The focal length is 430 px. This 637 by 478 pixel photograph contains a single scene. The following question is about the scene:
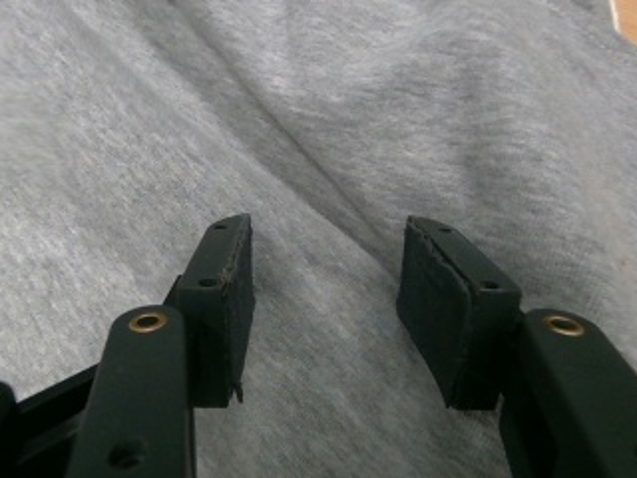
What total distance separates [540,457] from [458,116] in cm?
10.4

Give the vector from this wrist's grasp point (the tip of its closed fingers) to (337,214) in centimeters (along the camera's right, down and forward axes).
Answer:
(0.3, -1.5, 0.8)

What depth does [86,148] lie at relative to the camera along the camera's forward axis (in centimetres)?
12.1

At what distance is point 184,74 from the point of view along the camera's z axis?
0.135 meters

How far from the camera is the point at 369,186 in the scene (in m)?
0.120

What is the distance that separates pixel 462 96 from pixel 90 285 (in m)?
0.124

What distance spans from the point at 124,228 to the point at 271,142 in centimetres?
4.8

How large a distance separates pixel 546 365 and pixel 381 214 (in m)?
0.061

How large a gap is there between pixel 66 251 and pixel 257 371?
0.057 meters

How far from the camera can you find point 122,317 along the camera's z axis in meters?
0.070

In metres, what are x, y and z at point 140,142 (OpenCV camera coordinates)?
(-0.051, -0.028, 0.121)

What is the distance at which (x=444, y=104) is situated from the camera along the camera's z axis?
5.61 inches

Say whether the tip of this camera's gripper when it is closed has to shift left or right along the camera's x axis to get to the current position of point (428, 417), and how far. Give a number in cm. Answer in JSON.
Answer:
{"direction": "right", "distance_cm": 2.3}

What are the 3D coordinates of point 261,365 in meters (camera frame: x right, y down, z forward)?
(-0.013, 0.029, 0.099)

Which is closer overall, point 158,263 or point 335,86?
point 158,263

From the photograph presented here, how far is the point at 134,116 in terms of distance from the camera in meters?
0.125

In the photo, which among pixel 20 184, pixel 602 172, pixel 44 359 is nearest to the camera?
pixel 44 359

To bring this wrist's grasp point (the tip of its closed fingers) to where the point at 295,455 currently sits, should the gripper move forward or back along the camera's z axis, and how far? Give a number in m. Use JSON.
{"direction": "back", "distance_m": 0.021}

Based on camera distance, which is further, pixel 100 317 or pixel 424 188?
pixel 424 188

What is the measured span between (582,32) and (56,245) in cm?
19.6

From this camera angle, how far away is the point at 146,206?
11.2 cm

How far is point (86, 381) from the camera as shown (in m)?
0.065

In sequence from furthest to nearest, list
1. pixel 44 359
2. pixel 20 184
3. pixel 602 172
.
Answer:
pixel 602 172, pixel 20 184, pixel 44 359

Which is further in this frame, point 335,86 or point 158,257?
point 335,86

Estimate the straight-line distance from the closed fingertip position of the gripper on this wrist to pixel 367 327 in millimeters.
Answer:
18

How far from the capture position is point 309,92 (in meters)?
0.134

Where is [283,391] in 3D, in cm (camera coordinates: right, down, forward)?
(-0.8, 3.4, 9.7)
